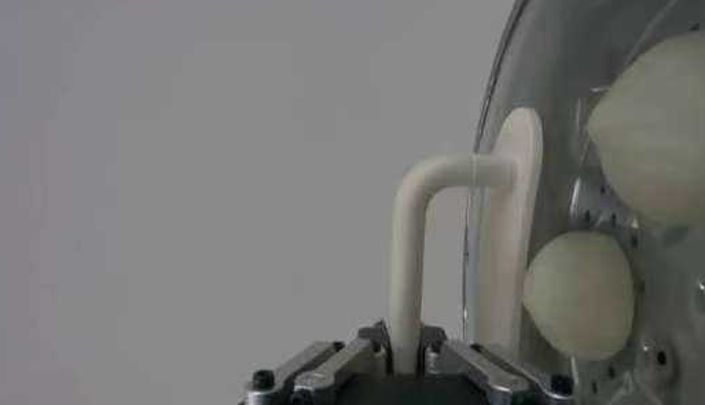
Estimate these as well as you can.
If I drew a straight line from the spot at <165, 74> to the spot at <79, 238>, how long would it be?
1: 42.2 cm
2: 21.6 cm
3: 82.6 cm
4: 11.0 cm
2
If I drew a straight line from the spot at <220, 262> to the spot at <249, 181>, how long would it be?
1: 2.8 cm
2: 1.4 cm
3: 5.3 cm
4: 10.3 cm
4
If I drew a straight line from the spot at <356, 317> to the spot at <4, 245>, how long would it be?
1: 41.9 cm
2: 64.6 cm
1
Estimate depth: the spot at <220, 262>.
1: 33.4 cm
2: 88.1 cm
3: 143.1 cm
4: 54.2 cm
4
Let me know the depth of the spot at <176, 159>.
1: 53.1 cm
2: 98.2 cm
1
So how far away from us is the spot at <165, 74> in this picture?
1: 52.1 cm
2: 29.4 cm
1
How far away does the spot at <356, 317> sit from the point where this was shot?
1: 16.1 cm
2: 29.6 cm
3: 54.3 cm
3
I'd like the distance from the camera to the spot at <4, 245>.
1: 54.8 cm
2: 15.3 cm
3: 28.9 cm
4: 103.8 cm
1
